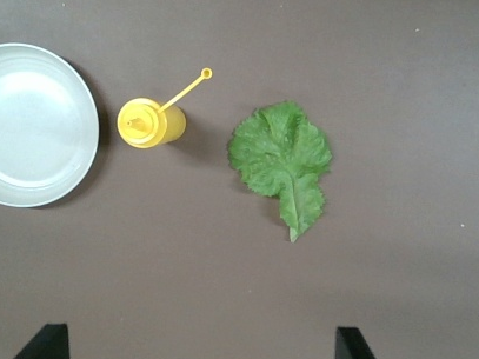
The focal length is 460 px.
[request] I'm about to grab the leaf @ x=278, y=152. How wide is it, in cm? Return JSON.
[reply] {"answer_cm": 14.2}
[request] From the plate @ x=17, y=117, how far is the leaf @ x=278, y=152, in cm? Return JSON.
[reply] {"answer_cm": 32.9}
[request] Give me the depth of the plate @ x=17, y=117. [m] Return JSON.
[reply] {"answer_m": 0.569}
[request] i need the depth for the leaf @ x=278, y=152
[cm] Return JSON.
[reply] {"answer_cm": 55.1}
